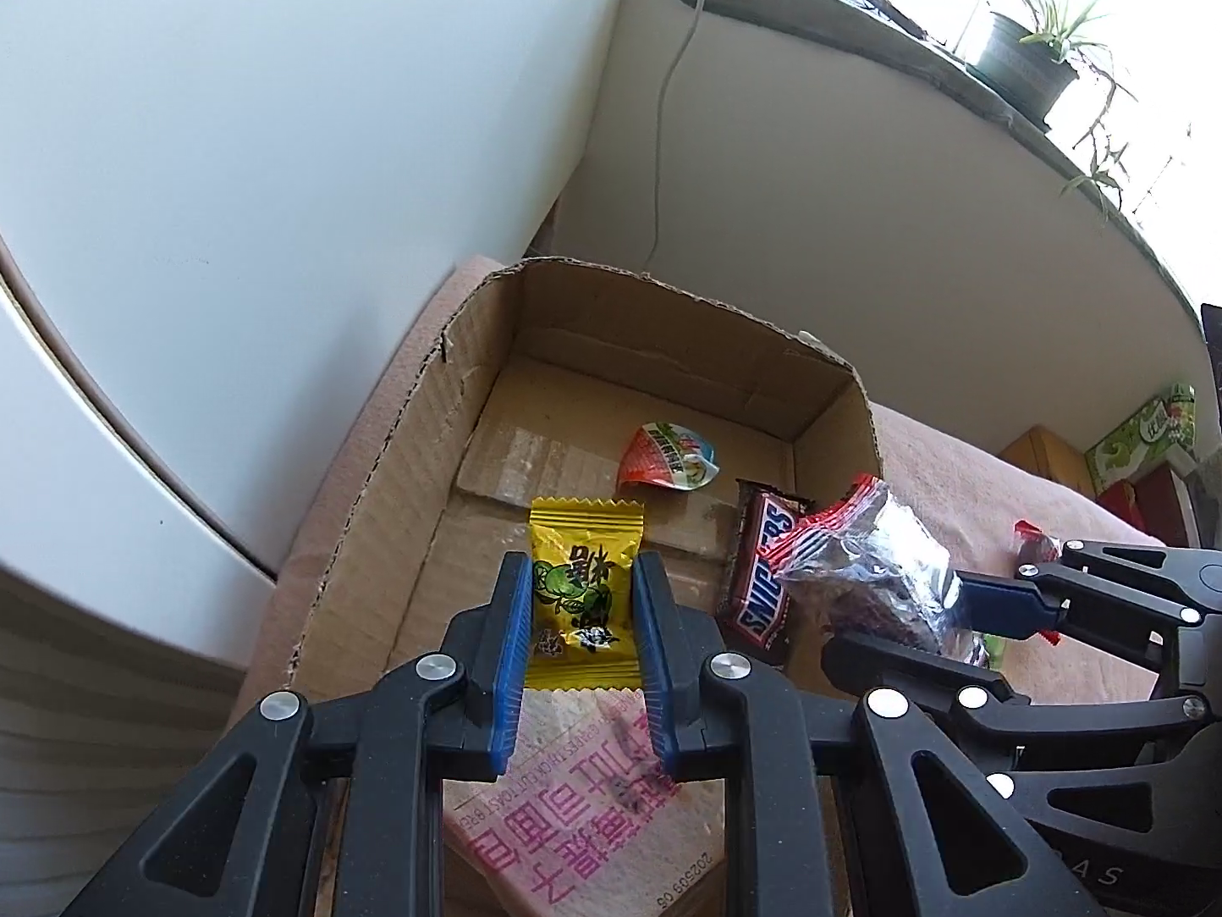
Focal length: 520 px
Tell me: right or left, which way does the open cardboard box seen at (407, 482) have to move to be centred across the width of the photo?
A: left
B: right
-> B: right
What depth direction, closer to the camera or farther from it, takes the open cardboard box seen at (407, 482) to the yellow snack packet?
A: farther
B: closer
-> B: closer
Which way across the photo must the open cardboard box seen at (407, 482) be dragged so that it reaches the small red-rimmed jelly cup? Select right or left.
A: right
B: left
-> A: right
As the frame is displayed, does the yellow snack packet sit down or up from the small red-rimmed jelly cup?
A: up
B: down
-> B: down
